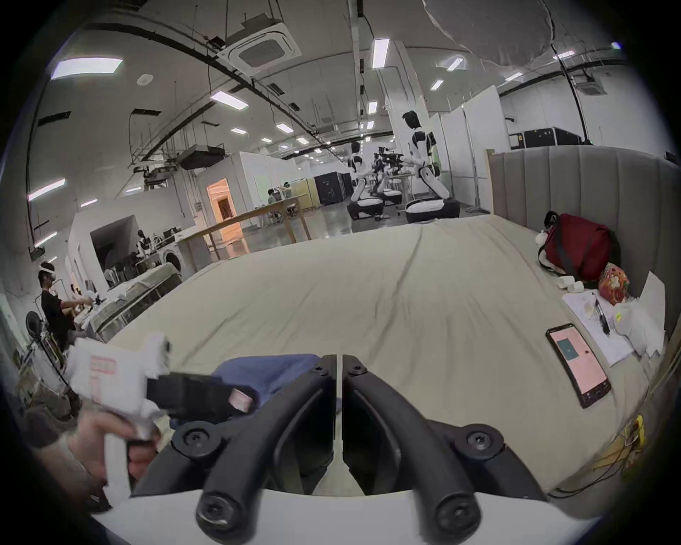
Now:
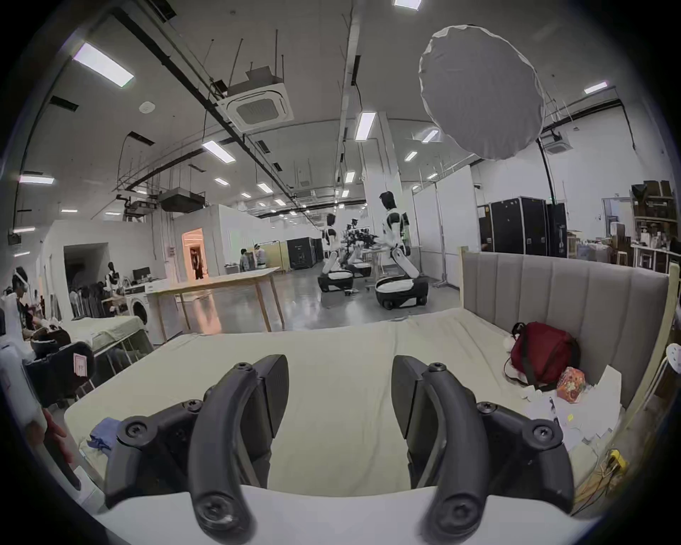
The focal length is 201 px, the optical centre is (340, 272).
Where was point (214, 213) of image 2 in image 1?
[236, 161]
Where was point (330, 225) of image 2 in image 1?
[355, 152]
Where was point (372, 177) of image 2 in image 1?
[397, 106]
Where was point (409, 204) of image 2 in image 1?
[436, 129]
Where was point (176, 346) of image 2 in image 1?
[204, 272]
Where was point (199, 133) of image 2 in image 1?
[205, 89]
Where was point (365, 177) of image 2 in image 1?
[389, 106]
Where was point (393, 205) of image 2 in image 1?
[417, 125]
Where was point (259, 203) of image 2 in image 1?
[281, 146]
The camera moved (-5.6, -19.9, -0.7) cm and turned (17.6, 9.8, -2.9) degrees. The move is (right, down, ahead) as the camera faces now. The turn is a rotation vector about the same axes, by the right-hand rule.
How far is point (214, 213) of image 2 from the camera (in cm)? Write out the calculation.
Match in image 1: (236, 161)
Lens distortion: too large to triangulate
Depth ≈ 616.1 cm
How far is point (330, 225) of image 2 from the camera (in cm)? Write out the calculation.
Match in image 1: (355, 152)
Lens distortion: too large to triangulate
Depth ≈ 401.1 cm
